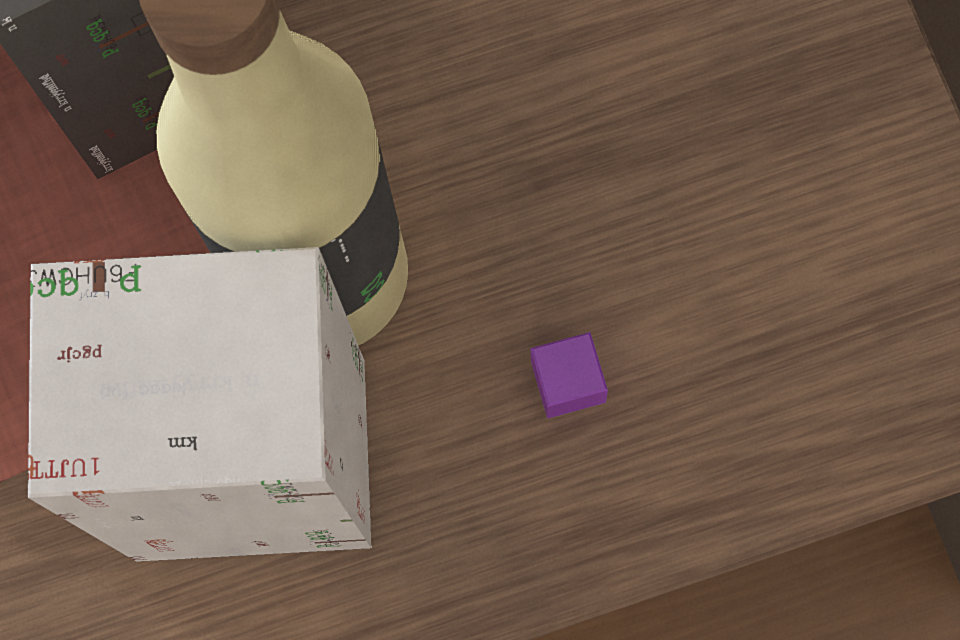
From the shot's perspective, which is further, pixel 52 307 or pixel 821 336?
pixel 821 336

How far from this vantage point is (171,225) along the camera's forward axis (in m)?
0.64

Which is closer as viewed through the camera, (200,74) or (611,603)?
(200,74)

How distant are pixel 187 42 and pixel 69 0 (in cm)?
13.4

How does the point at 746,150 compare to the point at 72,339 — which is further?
the point at 746,150

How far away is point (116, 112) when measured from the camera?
1.991 feet

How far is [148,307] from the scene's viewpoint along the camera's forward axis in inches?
19.45

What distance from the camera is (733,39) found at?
0.65 m

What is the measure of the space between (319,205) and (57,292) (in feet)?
0.25

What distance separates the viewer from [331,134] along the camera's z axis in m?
0.48

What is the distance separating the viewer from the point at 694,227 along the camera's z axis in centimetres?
63.7

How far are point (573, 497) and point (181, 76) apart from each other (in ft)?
0.78

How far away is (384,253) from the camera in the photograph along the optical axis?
1.875ft

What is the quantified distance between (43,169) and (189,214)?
0.16 meters

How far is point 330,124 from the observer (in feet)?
1.57

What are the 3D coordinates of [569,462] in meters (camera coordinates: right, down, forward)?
(0.030, 0.048, 0.617)

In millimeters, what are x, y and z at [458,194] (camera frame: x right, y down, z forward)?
(-8, -44, 643)

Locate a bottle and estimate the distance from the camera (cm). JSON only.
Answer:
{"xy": [277, 149], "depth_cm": 46.8}
